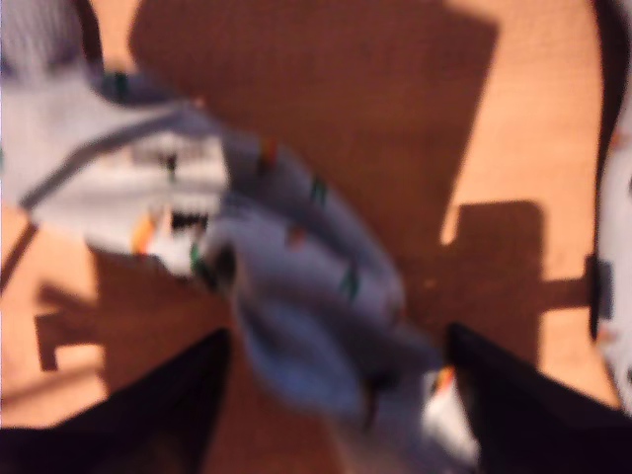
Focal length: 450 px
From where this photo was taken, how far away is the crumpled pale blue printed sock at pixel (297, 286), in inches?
4.1 inches
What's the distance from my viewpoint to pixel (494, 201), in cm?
14.8 centimeters
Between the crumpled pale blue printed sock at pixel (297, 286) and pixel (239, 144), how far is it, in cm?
4.0 centimeters
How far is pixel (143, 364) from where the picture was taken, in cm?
14.7 centimeters
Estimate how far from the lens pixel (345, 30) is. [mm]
137 millimeters
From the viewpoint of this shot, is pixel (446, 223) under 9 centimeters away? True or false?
false
